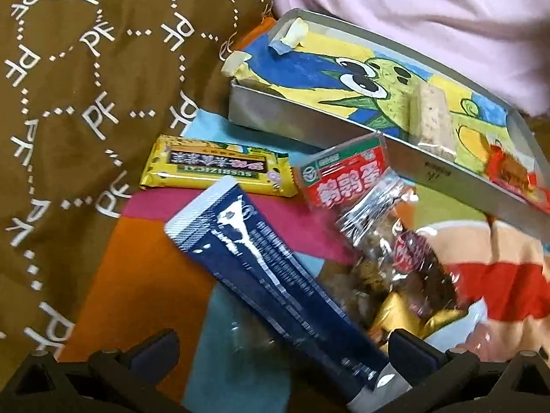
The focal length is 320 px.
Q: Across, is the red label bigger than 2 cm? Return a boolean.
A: True
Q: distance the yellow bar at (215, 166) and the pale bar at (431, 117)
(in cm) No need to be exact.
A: 20
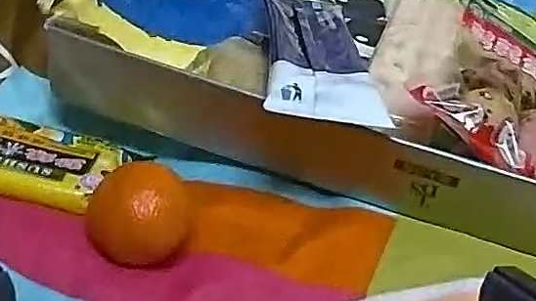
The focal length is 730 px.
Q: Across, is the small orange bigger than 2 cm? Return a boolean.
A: True
